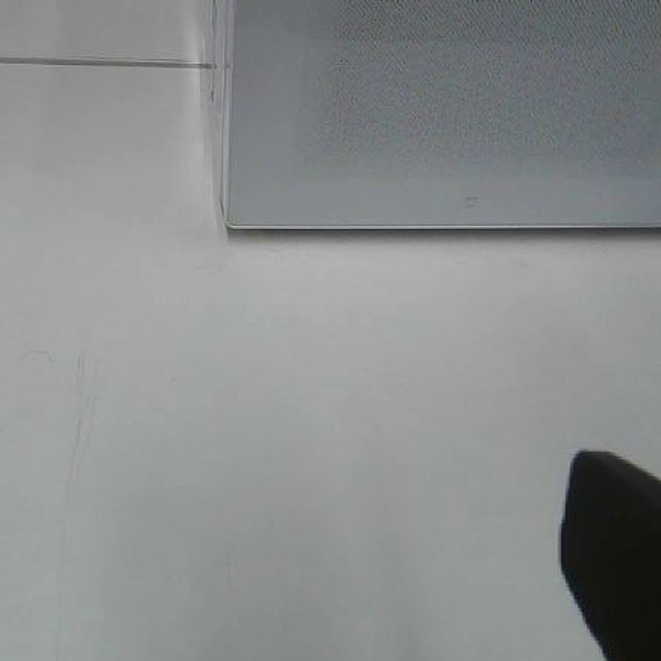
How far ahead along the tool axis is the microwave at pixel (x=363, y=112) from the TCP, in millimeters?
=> 378mm
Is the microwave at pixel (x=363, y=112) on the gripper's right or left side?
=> Right
